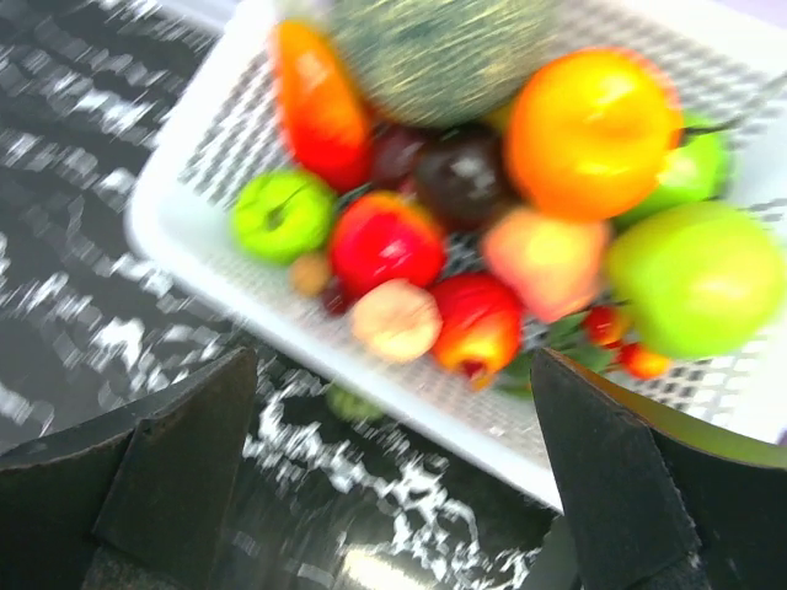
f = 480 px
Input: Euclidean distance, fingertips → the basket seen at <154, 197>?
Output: 8.0 inches.
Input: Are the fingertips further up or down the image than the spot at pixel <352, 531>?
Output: Up.
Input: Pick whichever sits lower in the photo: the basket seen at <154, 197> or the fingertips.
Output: The fingertips.
